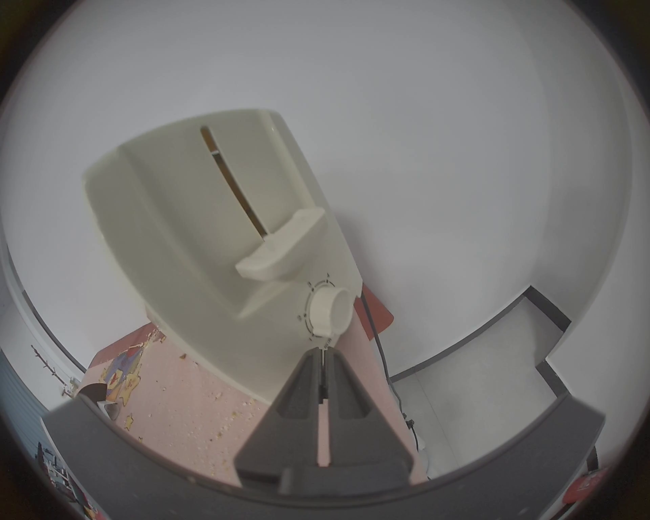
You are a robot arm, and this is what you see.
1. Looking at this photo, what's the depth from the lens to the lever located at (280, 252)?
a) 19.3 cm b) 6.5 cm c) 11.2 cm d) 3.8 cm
b
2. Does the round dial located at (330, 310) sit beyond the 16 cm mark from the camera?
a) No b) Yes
a
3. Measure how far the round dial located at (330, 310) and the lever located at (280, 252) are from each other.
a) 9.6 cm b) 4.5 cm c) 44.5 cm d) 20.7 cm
b
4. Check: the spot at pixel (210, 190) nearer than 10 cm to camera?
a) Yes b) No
a
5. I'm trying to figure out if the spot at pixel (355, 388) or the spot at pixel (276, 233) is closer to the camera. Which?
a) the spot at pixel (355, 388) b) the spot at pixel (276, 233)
a
